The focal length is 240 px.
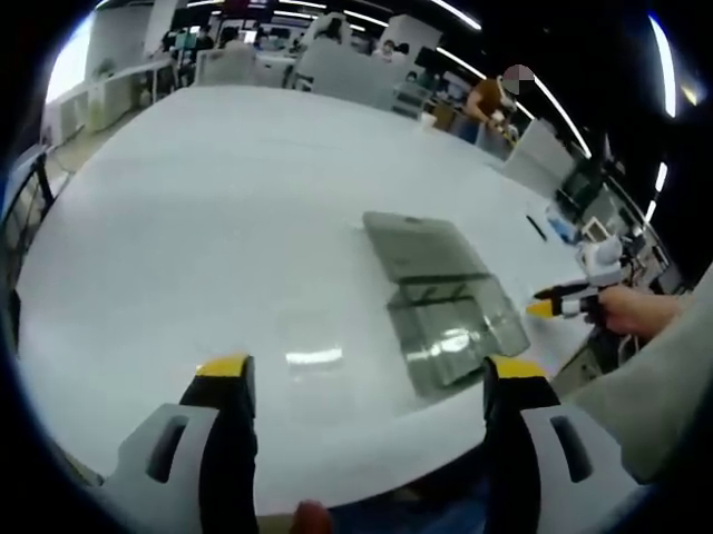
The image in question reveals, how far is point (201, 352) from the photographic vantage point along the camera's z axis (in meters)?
0.159

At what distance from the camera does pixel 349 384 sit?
0.633ft

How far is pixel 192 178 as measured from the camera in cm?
28.6

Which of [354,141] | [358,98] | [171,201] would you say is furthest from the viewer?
[358,98]

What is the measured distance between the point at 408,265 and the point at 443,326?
0.288 ft

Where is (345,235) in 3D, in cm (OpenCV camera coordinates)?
(-2.8, -3.1, 31.8)

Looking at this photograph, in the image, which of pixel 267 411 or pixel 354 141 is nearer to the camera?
pixel 267 411

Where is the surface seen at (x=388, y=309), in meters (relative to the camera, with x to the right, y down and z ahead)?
(0.024, 0.058, 0.262)

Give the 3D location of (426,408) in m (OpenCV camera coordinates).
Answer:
(0.059, 0.149, 0.196)

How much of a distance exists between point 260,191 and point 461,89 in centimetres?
484.9

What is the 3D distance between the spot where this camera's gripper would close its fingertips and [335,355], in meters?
0.096

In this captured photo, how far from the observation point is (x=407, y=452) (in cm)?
16.0

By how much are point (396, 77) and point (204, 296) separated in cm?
136.3

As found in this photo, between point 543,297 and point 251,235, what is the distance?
0.480 meters

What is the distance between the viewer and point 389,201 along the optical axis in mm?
410

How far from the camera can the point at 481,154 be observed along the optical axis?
1.148m

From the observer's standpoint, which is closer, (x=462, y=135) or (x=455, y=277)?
(x=455, y=277)

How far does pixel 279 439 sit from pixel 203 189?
0.334 metres

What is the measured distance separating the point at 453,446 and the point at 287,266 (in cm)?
26.7

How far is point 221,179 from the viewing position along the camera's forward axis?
307mm

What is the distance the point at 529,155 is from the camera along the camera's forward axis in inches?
37.65

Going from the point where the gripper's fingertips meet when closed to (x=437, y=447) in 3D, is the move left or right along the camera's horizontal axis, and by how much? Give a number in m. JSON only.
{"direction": "right", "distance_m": 0.072}

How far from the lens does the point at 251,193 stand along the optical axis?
1.017ft

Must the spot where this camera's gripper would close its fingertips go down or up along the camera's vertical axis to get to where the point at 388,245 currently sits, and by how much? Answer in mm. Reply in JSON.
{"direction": "up", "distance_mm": 67}

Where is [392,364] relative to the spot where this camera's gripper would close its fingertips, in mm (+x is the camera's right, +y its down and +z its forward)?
(29, 55, 95)

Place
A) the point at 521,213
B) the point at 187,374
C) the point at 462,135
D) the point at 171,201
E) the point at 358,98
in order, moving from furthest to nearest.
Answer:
the point at 462,135 → the point at 358,98 → the point at 521,213 → the point at 171,201 → the point at 187,374

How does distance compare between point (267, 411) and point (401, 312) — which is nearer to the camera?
point (267, 411)
